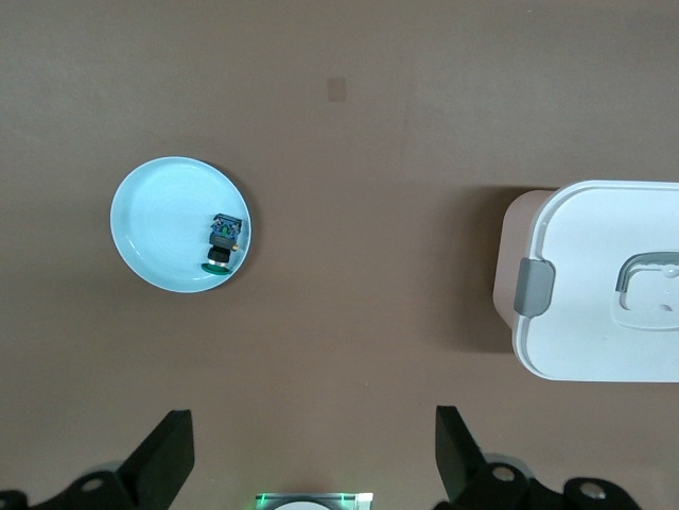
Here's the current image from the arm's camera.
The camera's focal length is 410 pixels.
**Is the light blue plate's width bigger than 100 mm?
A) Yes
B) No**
A) Yes

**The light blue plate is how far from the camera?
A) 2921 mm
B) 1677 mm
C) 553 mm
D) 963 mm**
C) 553 mm

